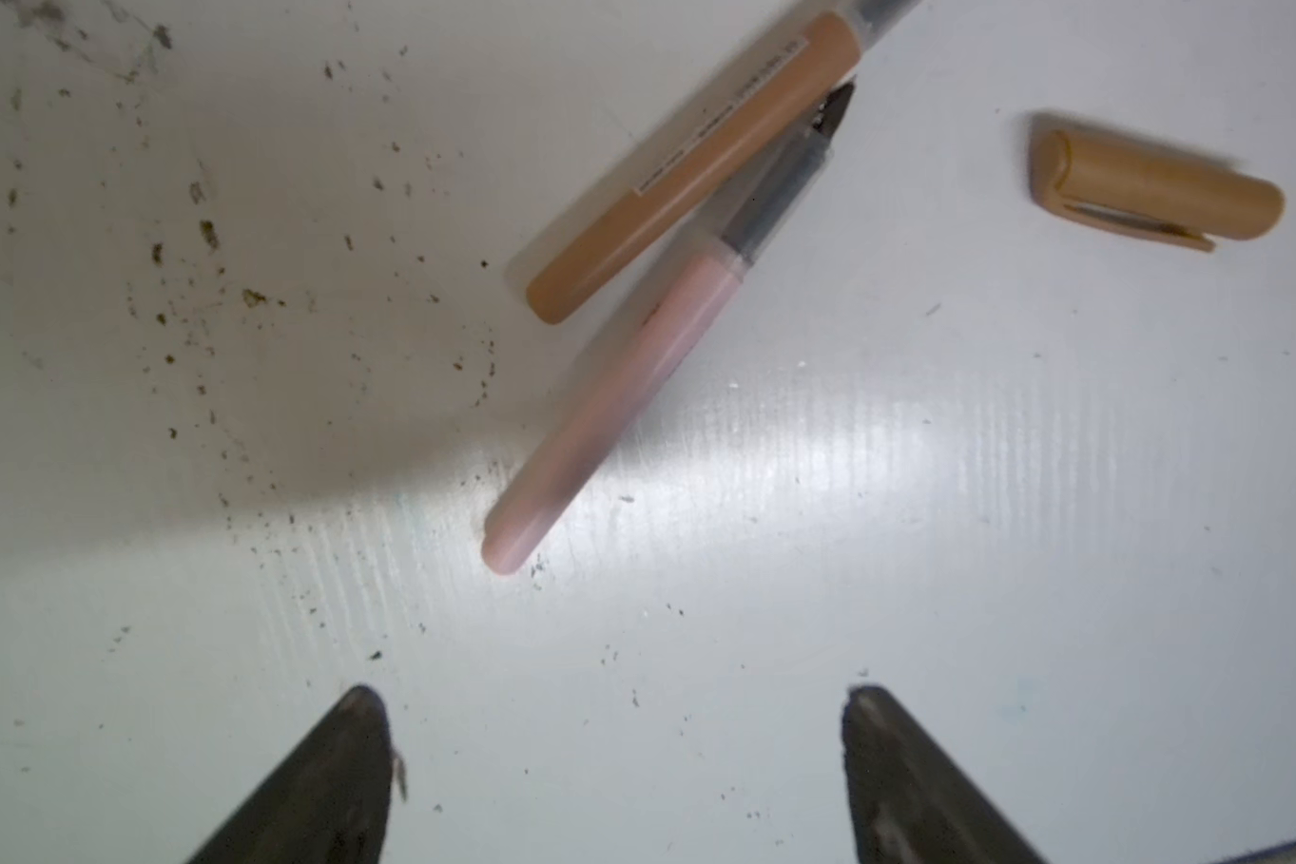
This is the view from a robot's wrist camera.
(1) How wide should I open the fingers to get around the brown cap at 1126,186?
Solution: About 1.9 cm, judging by the image.
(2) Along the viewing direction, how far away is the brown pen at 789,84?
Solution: Around 12.7 cm.
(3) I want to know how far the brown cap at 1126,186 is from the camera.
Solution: About 13.7 cm from the camera.
